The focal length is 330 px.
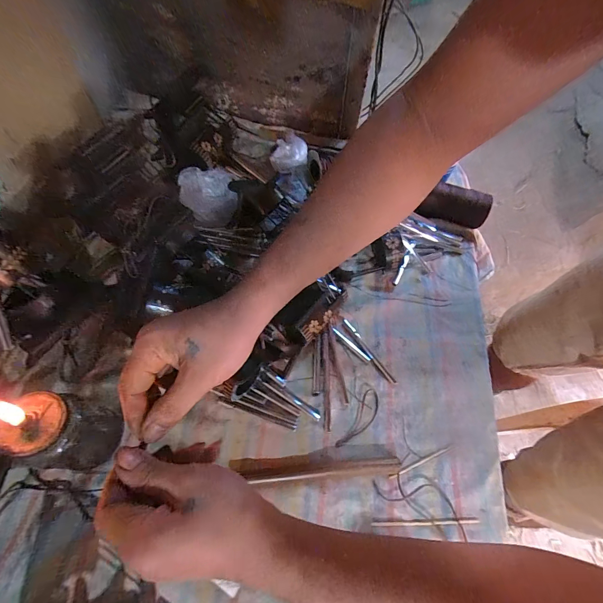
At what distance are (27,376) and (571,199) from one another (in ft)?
5.220

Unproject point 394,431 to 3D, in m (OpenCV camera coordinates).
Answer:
(0.127, 0.177, 0.449)

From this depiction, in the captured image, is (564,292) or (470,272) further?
(470,272)

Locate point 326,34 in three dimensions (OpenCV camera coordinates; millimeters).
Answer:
(39, -418, 517)

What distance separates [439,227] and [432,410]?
0.327 m

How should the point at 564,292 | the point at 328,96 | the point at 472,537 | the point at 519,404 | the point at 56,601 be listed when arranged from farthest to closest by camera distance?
the point at 519,404 → the point at 328,96 → the point at 564,292 → the point at 472,537 → the point at 56,601

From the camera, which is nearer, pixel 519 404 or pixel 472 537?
pixel 472 537

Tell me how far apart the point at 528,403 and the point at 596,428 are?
67.1 centimetres

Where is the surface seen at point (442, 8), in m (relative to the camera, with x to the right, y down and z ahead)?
(0.547, -1.132, 1.278)

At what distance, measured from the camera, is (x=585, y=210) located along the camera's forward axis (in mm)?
1159

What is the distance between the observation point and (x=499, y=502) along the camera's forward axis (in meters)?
0.414

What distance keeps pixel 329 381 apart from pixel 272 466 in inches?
5.26

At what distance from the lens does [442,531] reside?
395 millimetres

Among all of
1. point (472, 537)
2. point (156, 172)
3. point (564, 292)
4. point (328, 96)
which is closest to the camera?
point (472, 537)

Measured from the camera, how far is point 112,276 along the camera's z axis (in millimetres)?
511

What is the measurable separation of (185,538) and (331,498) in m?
0.253

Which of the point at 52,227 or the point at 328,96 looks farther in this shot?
the point at 328,96

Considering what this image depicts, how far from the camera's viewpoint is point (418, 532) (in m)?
0.393

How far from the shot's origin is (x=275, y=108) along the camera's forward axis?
0.642m

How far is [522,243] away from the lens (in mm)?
1229

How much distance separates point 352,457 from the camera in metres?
0.433

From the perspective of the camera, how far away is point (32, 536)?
0.366 m

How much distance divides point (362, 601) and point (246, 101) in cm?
71.8
